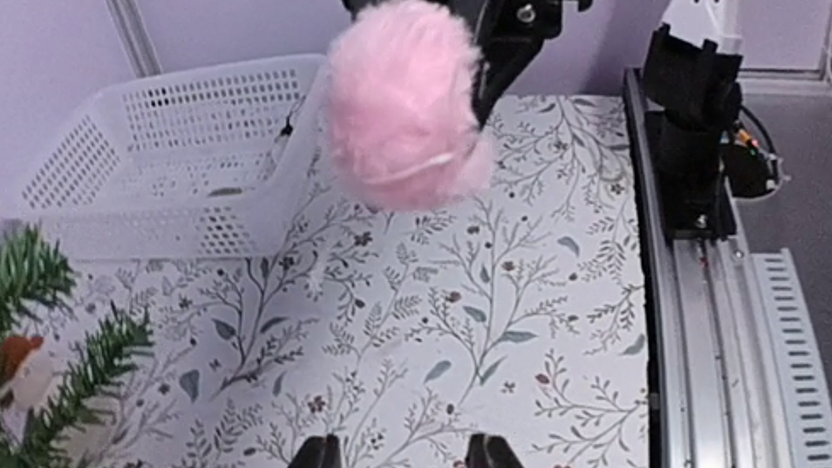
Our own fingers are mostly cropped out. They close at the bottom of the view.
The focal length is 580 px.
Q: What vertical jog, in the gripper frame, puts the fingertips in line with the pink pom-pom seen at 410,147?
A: 33 mm up
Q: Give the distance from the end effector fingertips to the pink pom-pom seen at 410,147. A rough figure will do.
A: 70 mm
